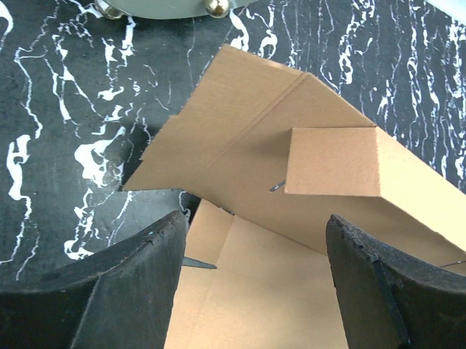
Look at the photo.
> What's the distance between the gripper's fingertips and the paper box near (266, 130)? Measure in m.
It's 0.081 m.
